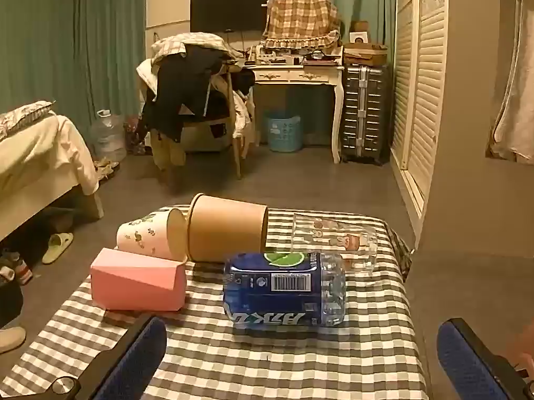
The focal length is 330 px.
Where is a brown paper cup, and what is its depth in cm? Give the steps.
Pixel: (222, 227)
Opposite edges: (186, 227), (267, 231)
Size in pixels = √((267 − 186)² + (231 − 227)²) = 81 px
Actual size ≈ 9.4 cm
Distance = focal length × actual size ÷ size in pixels = 330 × 9.4 ÷ 81 = 38.3 cm
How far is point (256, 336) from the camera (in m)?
0.30
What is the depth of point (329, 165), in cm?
231.4
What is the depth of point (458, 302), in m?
1.06
